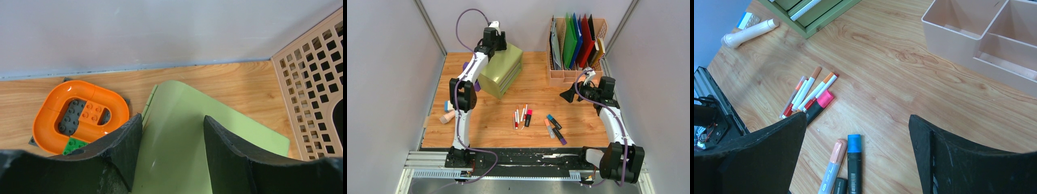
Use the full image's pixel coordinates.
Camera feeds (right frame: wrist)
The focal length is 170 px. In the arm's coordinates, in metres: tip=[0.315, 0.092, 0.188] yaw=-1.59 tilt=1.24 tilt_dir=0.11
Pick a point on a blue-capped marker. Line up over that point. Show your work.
Blue-capped marker: at (853, 161)
Where the gripper would land: (898, 137)
Error right in the picture ≈ -0.081 m
Error up in the picture ≈ -0.040 m
Picture right, in the arm's axes = (cos(yaw), sin(yaw)) = (cos(-1.59), sin(-1.59)) = (-0.019, -1.000)
Picture up, in the arm's axes = (-sin(yaw), cos(yaw)) = (1.000, -0.019)
Move = error right × picture right + error up × picture up = -0.081 × (-0.019, -1.000) + (-0.040) × (1.000, -0.019) = (-0.038, 0.082) m
Target = tip + move = (0.315, 0.092) + (-0.038, 0.082) = (0.277, 0.174) m
Length of the move = √((-0.038)² + 0.082²) = 0.090 m
Lined up already (within 0.02 m)? 0.090 ≥ 0.02, so no
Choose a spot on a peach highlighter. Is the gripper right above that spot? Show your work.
Peach highlighter: at (834, 165)
Where the gripper would land: (898, 137)
Error right in the picture ≈ -0.122 m
Error up in the picture ≈ -0.047 m
Picture right, in the arm's axes = (cos(yaw), sin(yaw)) = (cos(-1.59), sin(-1.59)) = (-0.019, -1.000)
Picture up, in the arm's axes = (-sin(yaw), cos(yaw)) = (1.000, -0.019)
Move = error right × picture right + error up × picture up = -0.122 × (-0.019, -1.000) + (-0.047) × (1.000, -0.019) = (-0.045, 0.123) m
Target = tip + move = (0.315, 0.092) + (-0.045, 0.123) = (0.270, 0.215) m
Length of the move = √((-0.045)² + 0.123²) = 0.131 m
Lined up (within 0.02 m)? 0.131 ≥ 0.02, so no
